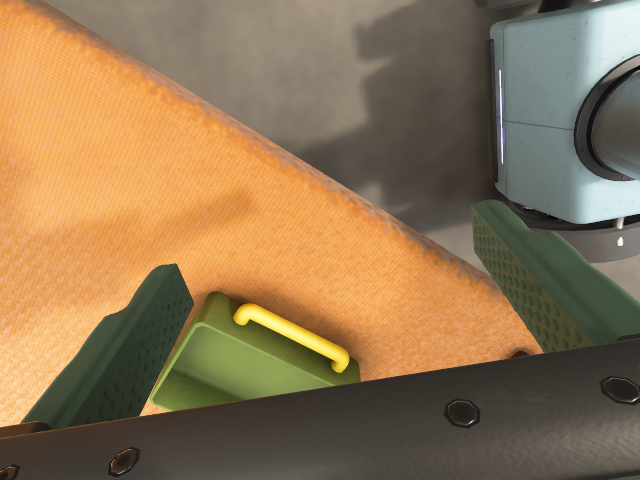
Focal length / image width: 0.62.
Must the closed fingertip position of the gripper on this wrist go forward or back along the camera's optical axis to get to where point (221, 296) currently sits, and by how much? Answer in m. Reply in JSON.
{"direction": "forward", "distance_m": 0.173}

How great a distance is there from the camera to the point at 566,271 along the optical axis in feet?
0.316

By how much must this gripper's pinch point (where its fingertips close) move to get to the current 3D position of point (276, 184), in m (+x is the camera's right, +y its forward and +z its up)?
(-0.033, 0.139, 0.047)

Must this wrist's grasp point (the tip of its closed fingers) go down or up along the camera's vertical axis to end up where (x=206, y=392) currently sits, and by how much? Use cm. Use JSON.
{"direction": "down", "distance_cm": 13.2}

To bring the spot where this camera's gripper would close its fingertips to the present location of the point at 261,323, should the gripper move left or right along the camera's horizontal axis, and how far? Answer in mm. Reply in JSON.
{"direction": "left", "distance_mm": 46}

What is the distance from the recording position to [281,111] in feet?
3.224

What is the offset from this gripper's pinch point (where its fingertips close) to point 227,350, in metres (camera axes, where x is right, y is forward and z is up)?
(-0.084, 0.205, -0.092)

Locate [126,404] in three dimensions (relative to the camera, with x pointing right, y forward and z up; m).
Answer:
(-0.053, 0.110, -0.045)

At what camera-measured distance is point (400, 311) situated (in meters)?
0.340

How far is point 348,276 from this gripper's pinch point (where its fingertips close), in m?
0.176

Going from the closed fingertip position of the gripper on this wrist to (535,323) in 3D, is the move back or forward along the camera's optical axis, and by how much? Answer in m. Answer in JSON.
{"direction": "back", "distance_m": 0.049}

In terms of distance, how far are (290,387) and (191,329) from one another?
0.420ft

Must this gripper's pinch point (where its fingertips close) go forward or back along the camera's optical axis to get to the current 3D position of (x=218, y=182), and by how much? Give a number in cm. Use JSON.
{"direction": "forward", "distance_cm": 13.9}

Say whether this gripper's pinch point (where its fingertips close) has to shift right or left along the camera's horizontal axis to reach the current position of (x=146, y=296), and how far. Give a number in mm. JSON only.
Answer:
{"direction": "left", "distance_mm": 59}

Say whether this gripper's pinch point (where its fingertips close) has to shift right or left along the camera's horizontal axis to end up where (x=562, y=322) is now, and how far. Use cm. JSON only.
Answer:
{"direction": "right", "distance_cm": 5.2}

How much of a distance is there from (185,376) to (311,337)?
0.134m

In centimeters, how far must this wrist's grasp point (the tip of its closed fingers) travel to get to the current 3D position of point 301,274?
17.5

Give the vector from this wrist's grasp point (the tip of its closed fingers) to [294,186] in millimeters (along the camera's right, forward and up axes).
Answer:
(-20, 141, 45)

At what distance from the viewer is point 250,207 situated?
300 mm
